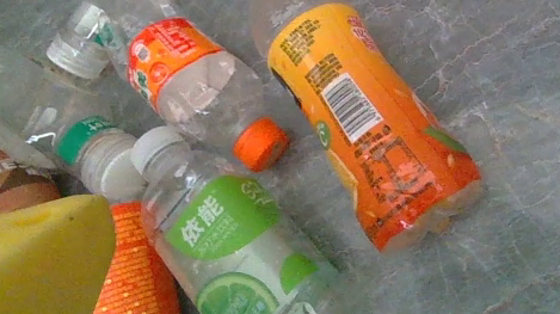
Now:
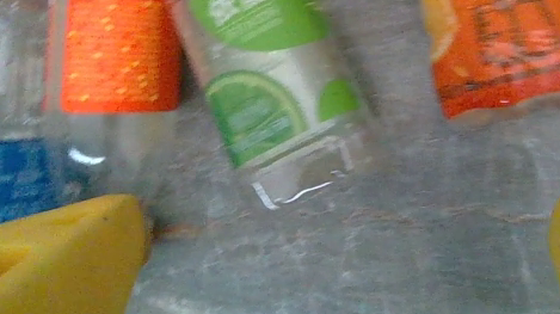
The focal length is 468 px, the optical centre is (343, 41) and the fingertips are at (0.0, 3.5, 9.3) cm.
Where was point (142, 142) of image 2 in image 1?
out of view
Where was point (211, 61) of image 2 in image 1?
[194, 278]
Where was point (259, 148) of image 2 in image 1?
out of view
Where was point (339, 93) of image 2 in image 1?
[296, 265]
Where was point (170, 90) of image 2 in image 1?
out of view
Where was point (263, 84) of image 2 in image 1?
[236, 280]
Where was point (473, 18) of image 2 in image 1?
[363, 172]
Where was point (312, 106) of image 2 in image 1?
[278, 284]
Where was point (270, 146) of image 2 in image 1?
out of view
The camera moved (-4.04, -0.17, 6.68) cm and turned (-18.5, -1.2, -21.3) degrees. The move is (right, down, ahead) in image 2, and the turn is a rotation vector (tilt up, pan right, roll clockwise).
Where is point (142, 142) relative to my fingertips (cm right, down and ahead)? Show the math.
In image 1: out of view, so can't triangulate
Estimated depth ≈ 23.2 cm
Right of the camera = (x − centre x) × depth / focal length = (142 − 343) × 23.2 / 468 = -10.0 cm
Down from the camera = (y − centre y) × depth / focal length = (142 − 41) × 23.2 / 468 = 5.0 cm
Offset = (right, down, depth) − fingertips = (-10.0, 5.0, 23.2) − (0.0, 3.5, 9.3) = (-10.0, 1.5, 13.9) cm
Would the fingertips close on that exact spot? no
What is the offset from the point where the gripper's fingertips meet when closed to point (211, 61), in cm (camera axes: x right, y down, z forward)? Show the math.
In image 1: (194, 278)
Lens distortion: small, but the parallax is too slight for a reliable depth
Estimated depth ≈ 18.7 cm
Right of the camera = (x − centre x) × depth / focal length = (211 − 343) × 18.7 / 468 = -5.3 cm
Down from the camera = (y − centre y) × depth / focal length = (61 − 41) × 18.7 / 468 = 0.8 cm
Offset = (right, down, depth) − fingertips = (-5.3, 0.8, 18.7) − (0.0, 3.5, 9.3) = (-5.3, -2.7, 9.4) cm
Would the fingertips close on that exact spot? no
